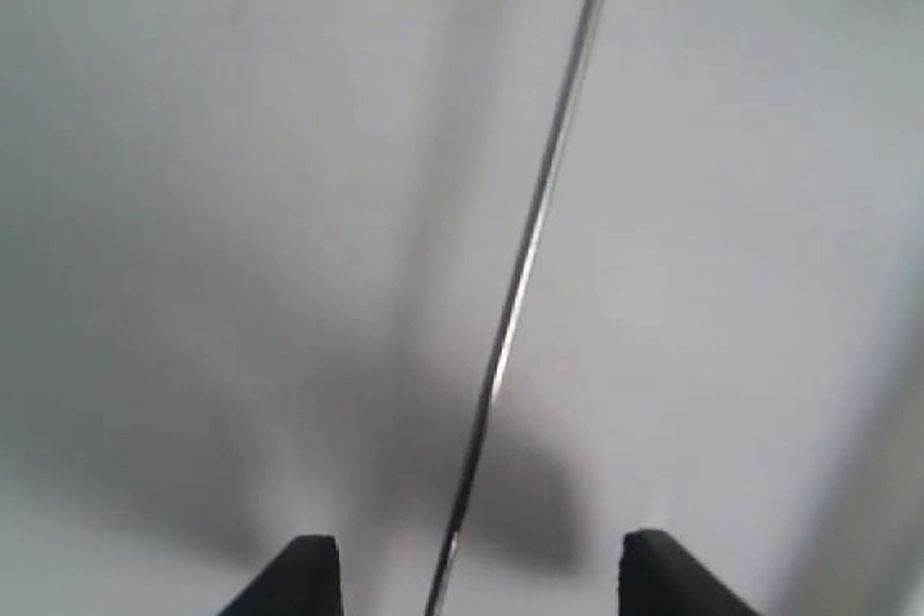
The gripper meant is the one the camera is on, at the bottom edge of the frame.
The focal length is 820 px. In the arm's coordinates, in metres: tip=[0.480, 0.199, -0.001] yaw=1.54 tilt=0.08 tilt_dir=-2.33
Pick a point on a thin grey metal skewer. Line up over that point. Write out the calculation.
Thin grey metal skewer: pixel (432, 615)
Going straight down, the gripper lands at: (484, 567)
Gap right in the image ≈ -0.009 m
Gap up in the image ≈ -0.008 m
Image right, in the arm's axes = (cos(yaw), sin(yaw)) = (cos(1.54), sin(1.54)) = (0.031, 1.000)
Image up, in the arm's axes = (-sin(yaw), cos(yaw)) = (-1.000, 0.031)
Move = gap right × image right + gap up × image up = -0.009 × (0.031, 1.000) + (-0.008) × (-1.000, 0.031) = (0.008, -0.009) m
Goal = tip + move = (0.480, 0.199) + (0.008, -0.009) = (0.488, 0.190) m
Length of the move = √(0.008² + (-0.009)²) = 0.012 m
Lined up to begin with (within 0.02 m)? 0.012 < 0.02, so yes
